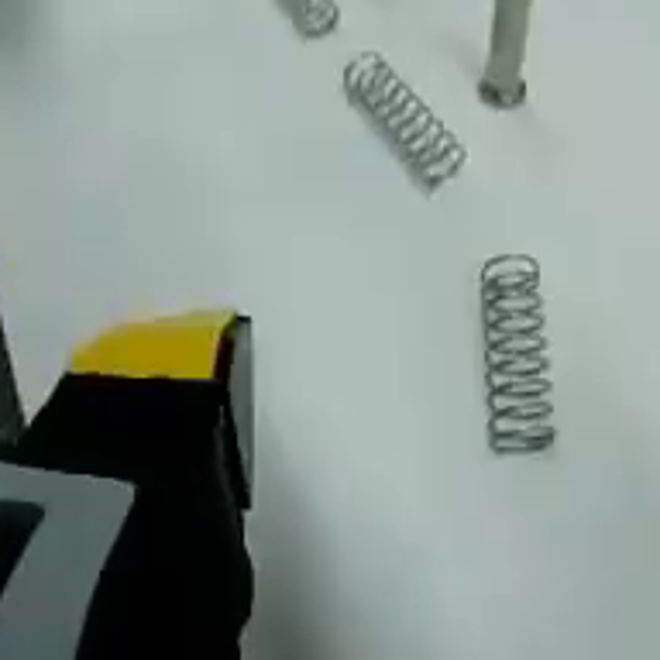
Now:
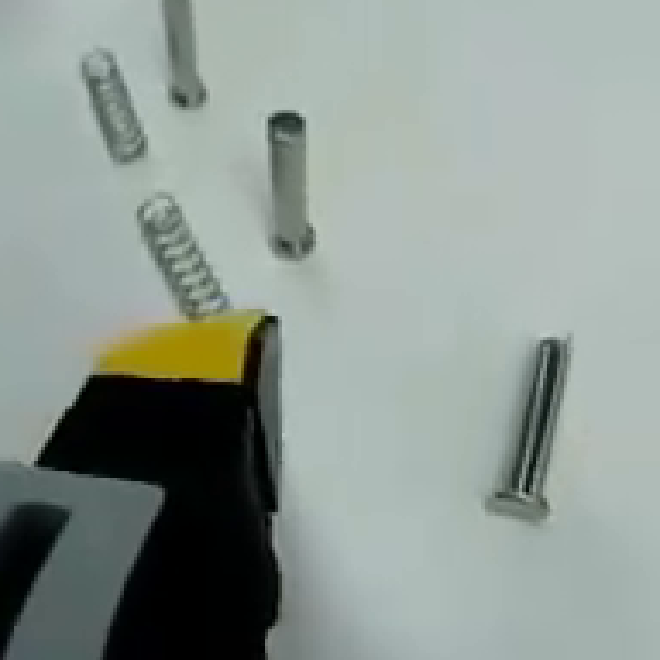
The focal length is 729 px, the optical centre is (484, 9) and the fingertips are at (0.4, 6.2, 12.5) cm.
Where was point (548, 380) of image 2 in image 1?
out of view
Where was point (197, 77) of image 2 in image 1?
out of view
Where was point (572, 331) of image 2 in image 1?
out of view
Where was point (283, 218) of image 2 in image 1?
[497, 67]
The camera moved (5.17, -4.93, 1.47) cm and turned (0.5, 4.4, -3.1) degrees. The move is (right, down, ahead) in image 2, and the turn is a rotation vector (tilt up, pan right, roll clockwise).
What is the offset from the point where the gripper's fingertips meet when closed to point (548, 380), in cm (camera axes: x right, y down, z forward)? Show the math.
Match in image 1: out of view, so can't triangulate
Estimated depth ≈ 20.5 cm
Right of the camera ≈ 2.0 cm
Down from the camera ≈ 11.5 cm
From the fingertips = (right, down, depth) - fingertips = (2.0, 11.5, 20.5) - (0.4, 6.2, 12.5) = (1.6, 5.3, 8.0) cm
Between the fingers? no
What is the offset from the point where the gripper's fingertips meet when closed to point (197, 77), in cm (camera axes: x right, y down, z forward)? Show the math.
Match in image 1: out of view, so can't triangulate
Estimated depth ≈ 28.0 cm
Right of the camera ≈ -11.7 cm
Down from the camera ≈ 2.8 cm
From the fingertips = (right, down, depth) - fingertips = (-11.7, 2.8, 28.0) - (0.4, 6.2, 12.5) = (-12.1, -3.4, 15.5) cm
Between the fingers? no
